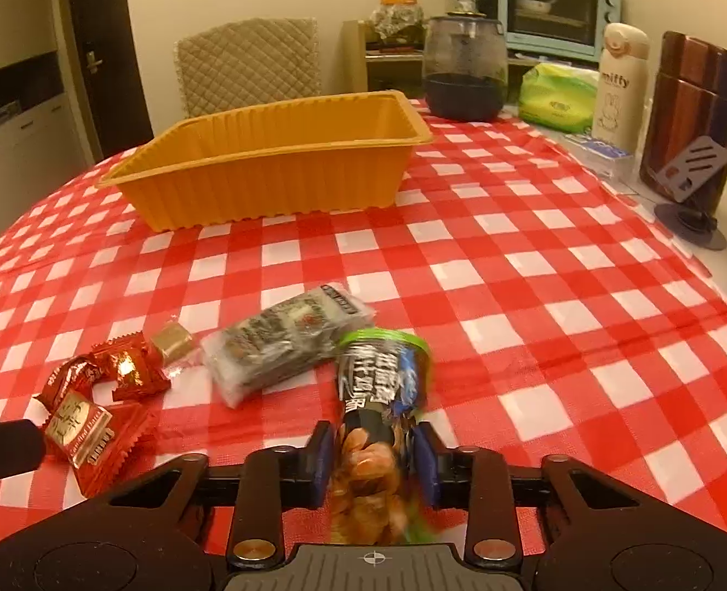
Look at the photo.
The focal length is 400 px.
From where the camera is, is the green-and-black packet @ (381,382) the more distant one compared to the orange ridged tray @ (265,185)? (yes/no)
No
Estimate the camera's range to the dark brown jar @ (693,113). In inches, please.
The dark brown jar @ (693,113) appears at a camera distance of 11.7 in.
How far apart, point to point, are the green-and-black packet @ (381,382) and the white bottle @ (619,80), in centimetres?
The segment joining the green-and-black packet @ (381,382) and the white bottle @ (619,80) has a length of 49.0 cm.
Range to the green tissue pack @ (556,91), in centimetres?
The green tissue pack @ (556,91) has a depth from the camera of 52.1 cm.
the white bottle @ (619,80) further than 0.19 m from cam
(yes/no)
Yes
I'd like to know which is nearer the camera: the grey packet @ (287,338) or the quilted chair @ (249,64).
Between the grey packet @ (287,338) and the quilted chair @ (249,64), the one closer to the camera is the grey packet.
